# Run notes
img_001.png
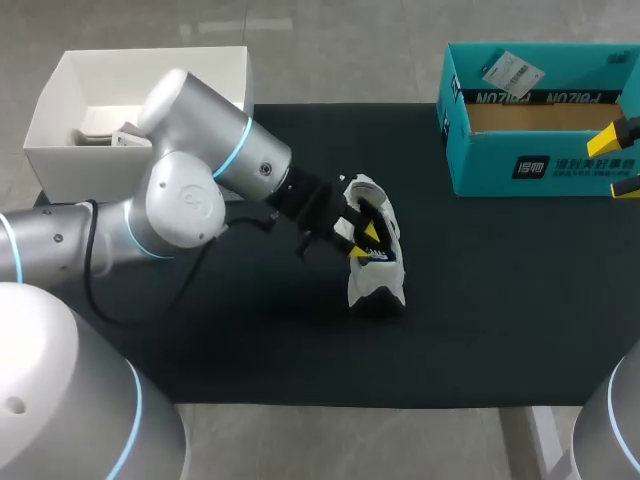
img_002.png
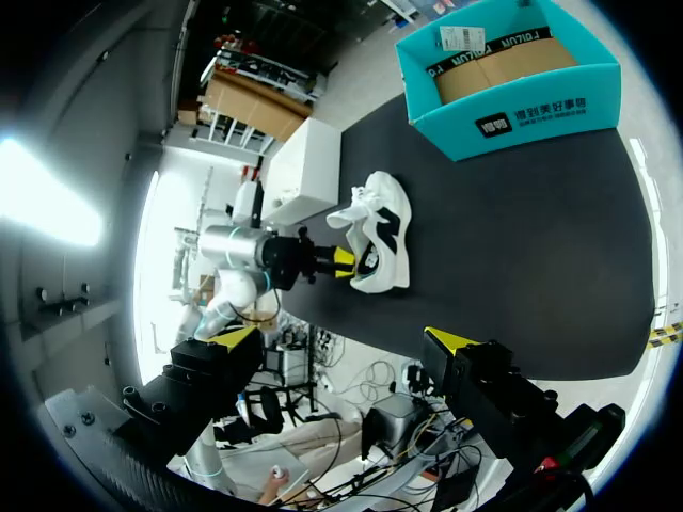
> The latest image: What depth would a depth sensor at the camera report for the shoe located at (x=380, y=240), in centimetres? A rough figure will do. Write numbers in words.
forty-five centimetres
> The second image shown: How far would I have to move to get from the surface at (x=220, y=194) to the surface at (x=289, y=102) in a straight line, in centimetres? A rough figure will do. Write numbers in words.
two hundred eighty-six centimetres
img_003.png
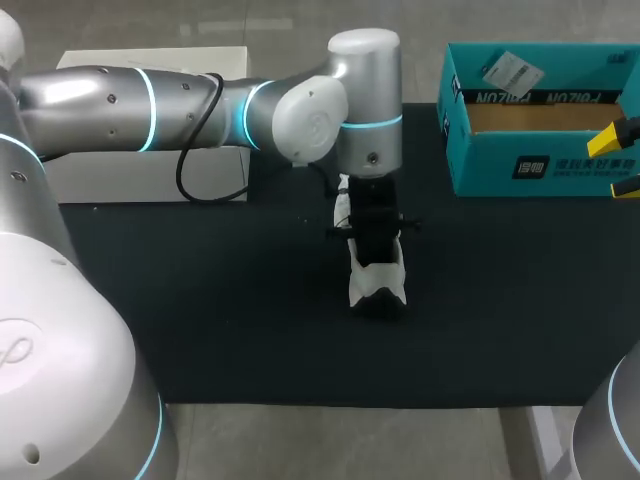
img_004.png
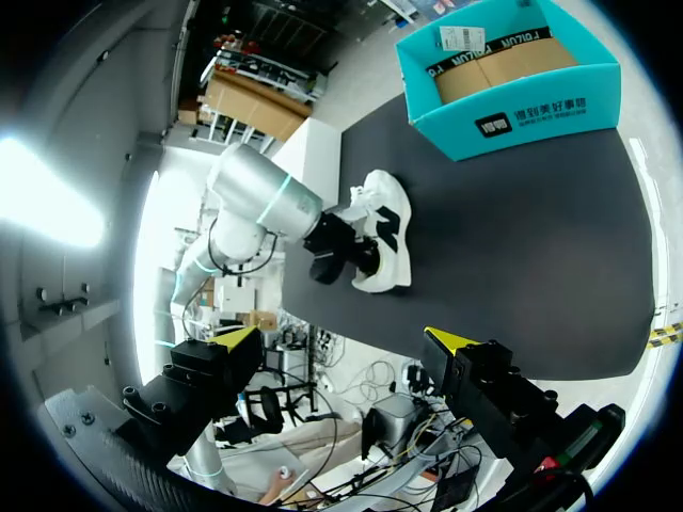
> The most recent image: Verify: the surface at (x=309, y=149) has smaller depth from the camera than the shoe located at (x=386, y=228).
nope
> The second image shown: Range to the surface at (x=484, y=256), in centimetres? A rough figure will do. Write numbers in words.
thirty-four centimetres
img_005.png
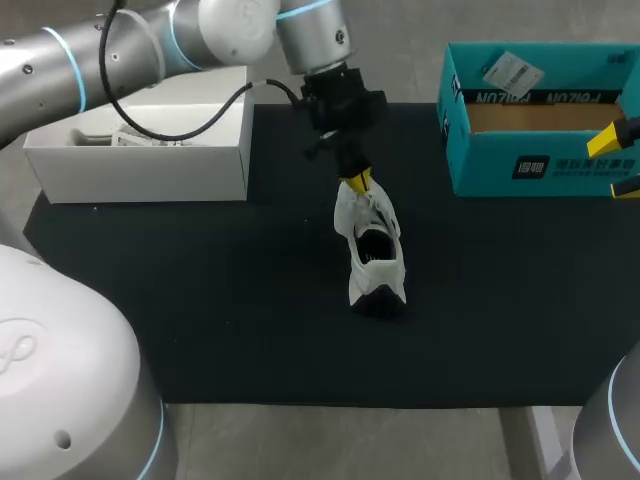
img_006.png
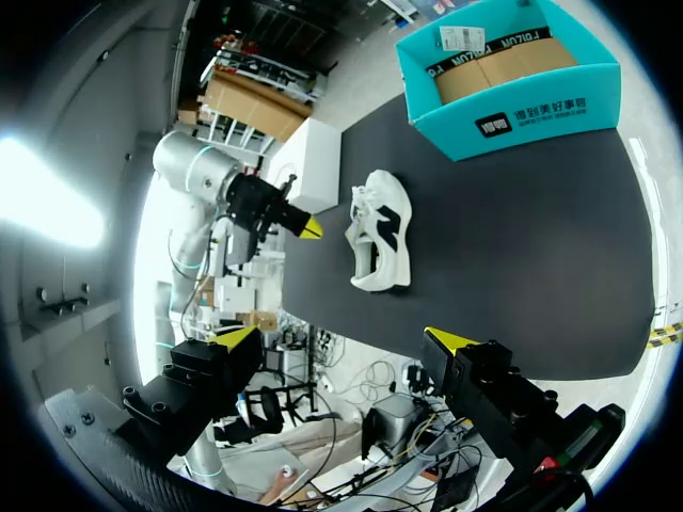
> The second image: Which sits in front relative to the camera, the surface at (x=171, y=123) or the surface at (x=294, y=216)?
the surface at (x=294, y=216)
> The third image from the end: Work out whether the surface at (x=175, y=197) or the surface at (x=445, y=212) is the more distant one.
the surface at (x=175, y=197)
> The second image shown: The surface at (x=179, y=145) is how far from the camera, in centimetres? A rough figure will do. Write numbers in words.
three hundred eighty-three centimetres
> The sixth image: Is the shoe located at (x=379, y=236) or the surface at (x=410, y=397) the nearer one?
the shoe located at (x=379, y=236)
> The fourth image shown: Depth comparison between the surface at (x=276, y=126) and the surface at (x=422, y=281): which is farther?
the surface at (x=276, y=126)
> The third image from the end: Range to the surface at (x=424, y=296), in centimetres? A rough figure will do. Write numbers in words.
forty-four centimetres
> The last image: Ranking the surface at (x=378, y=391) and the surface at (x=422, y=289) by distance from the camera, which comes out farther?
the surface at (x=378, y=391)
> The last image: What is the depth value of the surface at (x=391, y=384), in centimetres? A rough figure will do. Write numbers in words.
one hundred twenty-nine centimetres
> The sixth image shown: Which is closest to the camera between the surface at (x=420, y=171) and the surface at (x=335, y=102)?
the surface at (x=420, y=171)
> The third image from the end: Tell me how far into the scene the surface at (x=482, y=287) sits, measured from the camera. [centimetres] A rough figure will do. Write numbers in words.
thirty-four centimetres
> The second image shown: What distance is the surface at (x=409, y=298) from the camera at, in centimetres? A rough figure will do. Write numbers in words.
forty-six centimetres
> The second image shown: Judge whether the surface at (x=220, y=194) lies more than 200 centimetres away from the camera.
yep
